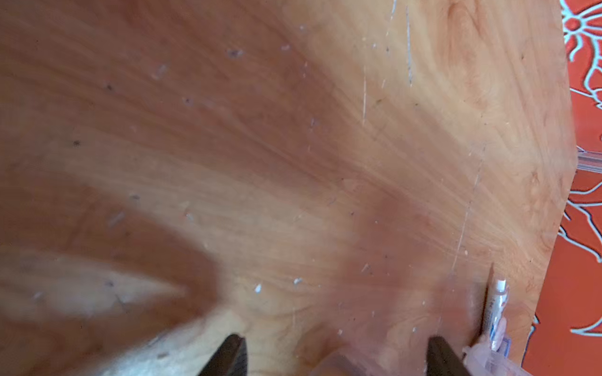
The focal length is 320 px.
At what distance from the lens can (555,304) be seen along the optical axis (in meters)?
0.658

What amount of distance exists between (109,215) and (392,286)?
0.151 metres

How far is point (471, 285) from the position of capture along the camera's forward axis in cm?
28.7

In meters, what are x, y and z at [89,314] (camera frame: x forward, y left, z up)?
(0.087, 0.051, -0.029)

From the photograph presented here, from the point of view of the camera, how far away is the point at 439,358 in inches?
3.21

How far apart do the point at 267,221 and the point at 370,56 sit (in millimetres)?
77

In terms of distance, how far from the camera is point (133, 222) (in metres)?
0.088

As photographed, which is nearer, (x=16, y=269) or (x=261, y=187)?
(x=16, y=269)

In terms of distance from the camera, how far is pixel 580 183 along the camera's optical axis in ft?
2.183

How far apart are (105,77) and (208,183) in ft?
0.115

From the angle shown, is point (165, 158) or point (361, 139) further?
point (361, 139)

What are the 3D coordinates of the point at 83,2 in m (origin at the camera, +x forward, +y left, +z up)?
(0.071, 0.045, 0.037)

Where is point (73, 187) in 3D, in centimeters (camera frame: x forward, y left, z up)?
(7.9, 5.0, 0.0)

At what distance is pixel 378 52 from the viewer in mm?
133

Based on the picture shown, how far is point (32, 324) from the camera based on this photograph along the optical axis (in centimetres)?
8.0

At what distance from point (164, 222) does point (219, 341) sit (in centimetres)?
4.6

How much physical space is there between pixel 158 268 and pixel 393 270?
0.429 ft

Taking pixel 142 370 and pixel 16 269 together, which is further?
pixel 142 370

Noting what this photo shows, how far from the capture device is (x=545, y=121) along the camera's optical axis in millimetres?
353

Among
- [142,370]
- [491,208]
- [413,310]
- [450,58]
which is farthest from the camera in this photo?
[491,208]

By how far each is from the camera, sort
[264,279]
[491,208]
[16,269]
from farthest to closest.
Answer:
[491,208] → [264,279] → [16,269]

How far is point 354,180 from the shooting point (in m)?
0.142

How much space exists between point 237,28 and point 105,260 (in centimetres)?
6.7
